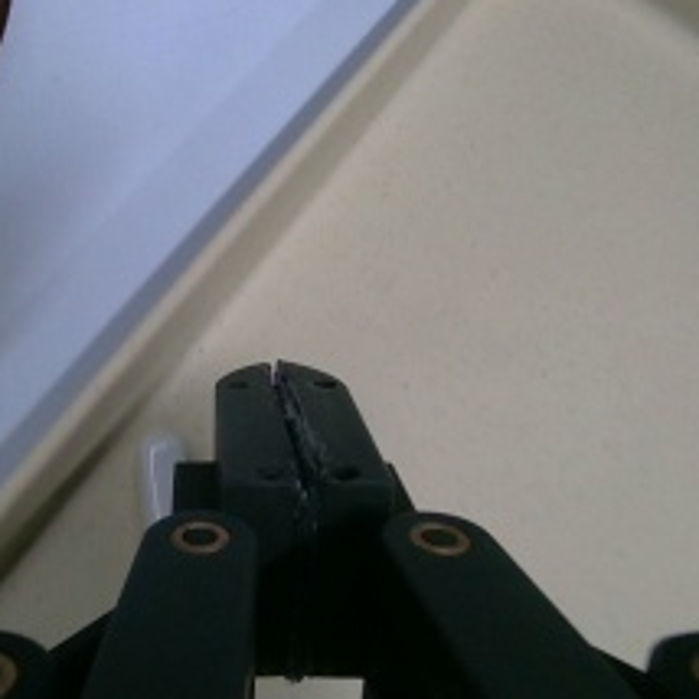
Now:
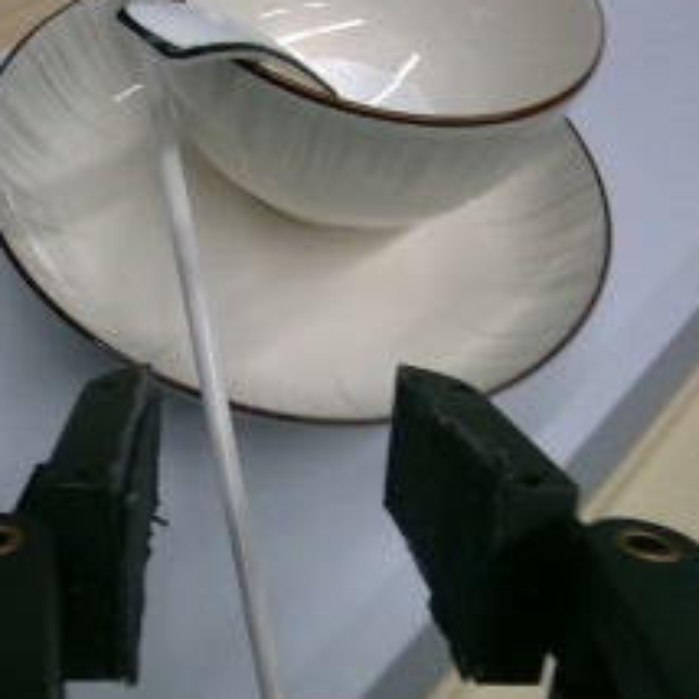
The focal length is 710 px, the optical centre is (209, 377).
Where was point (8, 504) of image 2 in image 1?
out of view
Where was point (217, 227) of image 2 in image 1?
out of view
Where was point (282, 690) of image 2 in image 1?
out of view
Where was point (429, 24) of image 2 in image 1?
out of view
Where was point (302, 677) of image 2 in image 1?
out of view
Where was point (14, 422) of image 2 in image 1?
out of view
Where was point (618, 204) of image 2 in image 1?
out of view
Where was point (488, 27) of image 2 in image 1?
out of view
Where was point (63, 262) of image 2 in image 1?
out of view
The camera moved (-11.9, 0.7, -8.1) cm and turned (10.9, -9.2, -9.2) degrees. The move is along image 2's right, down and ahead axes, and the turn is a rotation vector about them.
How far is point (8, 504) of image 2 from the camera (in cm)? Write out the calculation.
In image 1: out of view, so can't triangulate
Depth ≈ 17.3 cm
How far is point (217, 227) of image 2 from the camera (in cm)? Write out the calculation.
In image 1: out of view, so can't triangulate
Depth ≈ 21.6 cm
